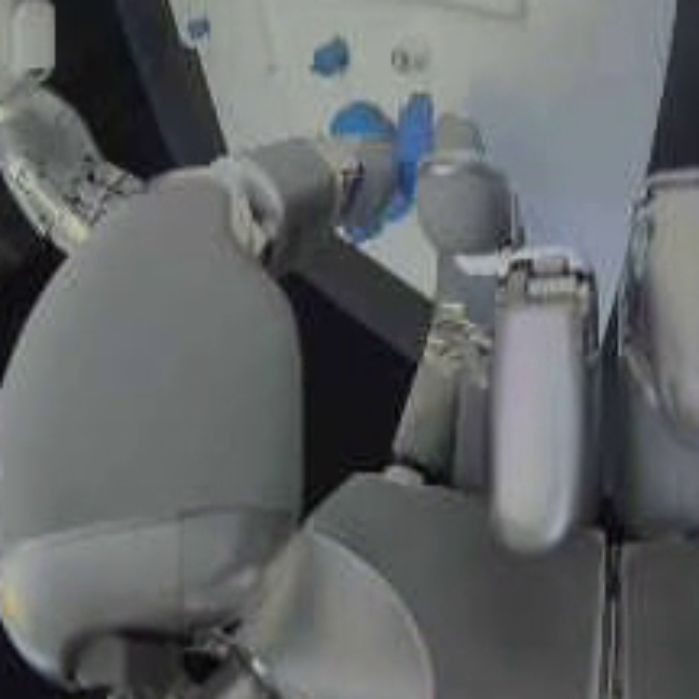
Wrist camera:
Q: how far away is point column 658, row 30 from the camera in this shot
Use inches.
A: 3.7
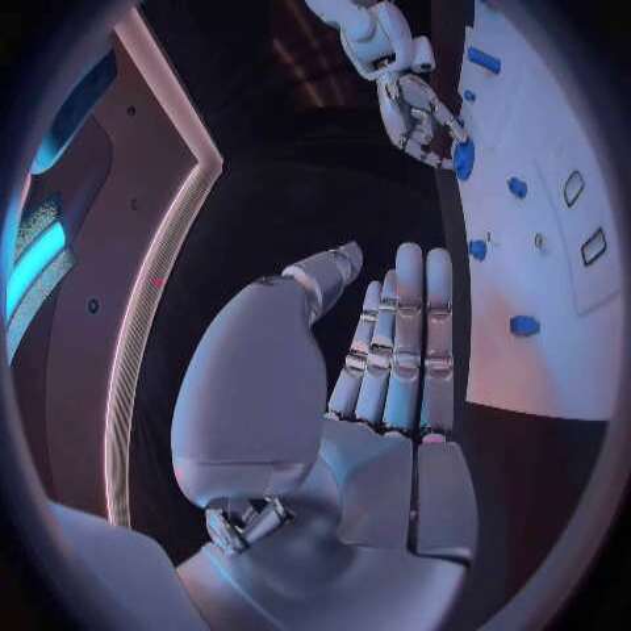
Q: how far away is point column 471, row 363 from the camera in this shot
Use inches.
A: 7.2
